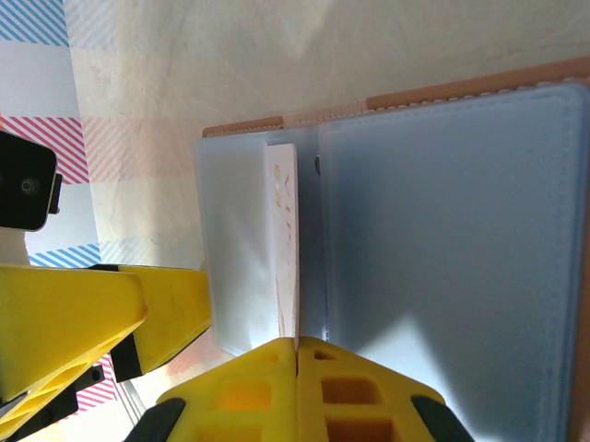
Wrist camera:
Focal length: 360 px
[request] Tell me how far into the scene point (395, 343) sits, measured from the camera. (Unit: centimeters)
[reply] I'd estimate 9.4 centimeters.
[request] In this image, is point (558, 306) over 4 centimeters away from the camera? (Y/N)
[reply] Y
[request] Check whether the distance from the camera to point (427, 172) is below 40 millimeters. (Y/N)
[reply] N
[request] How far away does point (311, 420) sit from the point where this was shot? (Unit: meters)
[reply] Looks like 0.056 meters.
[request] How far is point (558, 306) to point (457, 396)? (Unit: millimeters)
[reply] 33 millimeters
